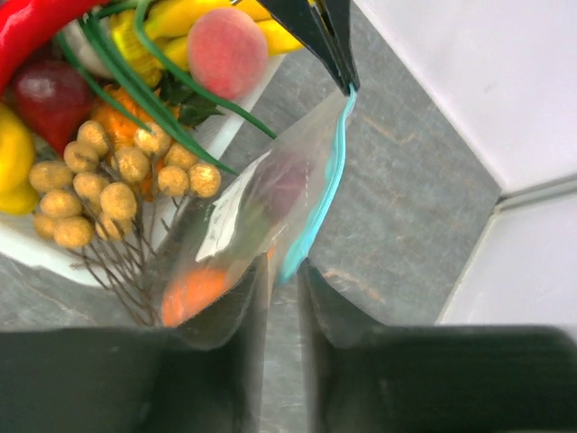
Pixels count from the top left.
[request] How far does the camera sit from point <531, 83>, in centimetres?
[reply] Point <531, 83> sits about 54.6 cm away.
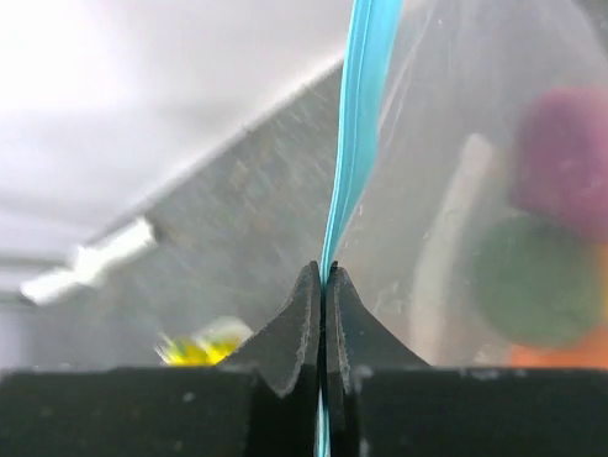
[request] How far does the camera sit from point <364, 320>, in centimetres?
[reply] Point <364, 320> sits about 9.8 cm away.
